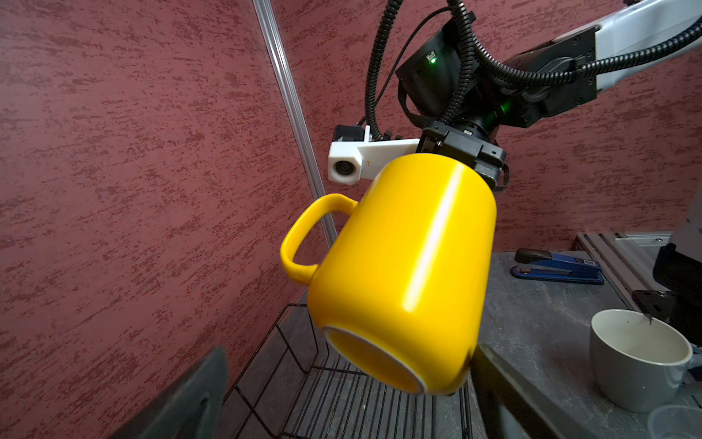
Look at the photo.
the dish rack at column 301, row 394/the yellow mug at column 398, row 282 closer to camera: The yellow mug.
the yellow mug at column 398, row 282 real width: 11.1 cm.
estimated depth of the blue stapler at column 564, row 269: 52.8 cm.
